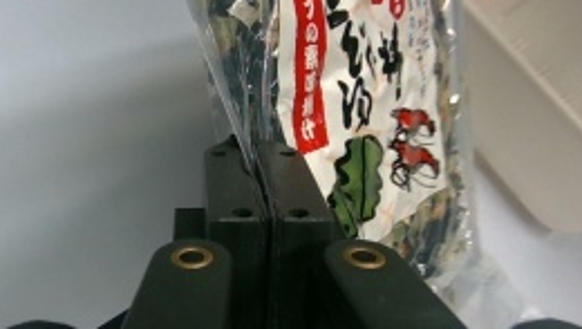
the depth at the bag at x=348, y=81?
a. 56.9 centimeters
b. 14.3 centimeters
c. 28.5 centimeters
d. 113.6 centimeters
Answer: b
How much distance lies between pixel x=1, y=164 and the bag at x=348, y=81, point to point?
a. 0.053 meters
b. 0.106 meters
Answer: b
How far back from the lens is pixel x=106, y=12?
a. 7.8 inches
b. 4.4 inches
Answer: a
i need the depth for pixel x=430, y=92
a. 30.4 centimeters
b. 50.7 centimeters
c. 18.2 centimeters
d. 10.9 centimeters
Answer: c
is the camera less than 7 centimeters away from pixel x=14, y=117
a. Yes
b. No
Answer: b
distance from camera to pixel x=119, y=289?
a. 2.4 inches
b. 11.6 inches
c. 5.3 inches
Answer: c
